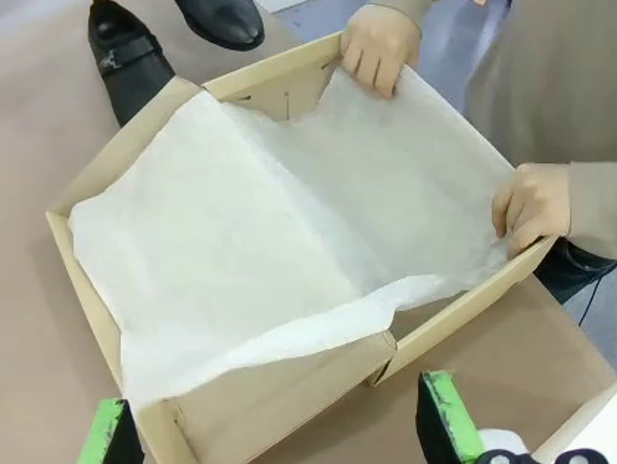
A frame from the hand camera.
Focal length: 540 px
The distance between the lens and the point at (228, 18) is 52 cm.
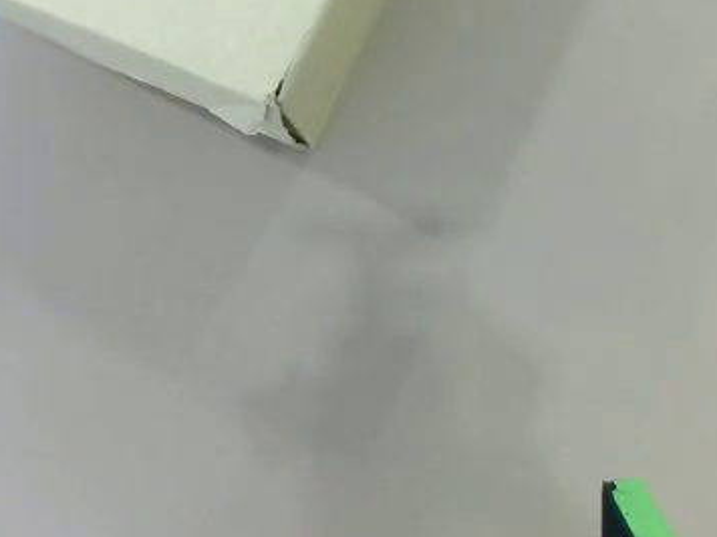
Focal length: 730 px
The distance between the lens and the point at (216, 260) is 42 cm.
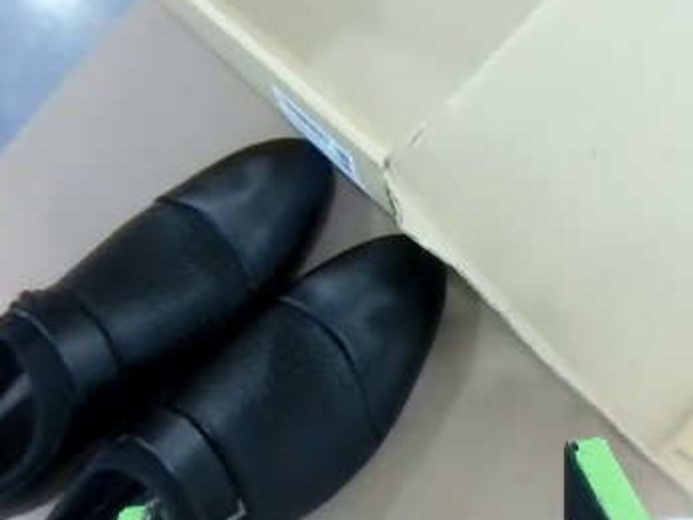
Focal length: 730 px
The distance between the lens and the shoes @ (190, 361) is 35 cm.
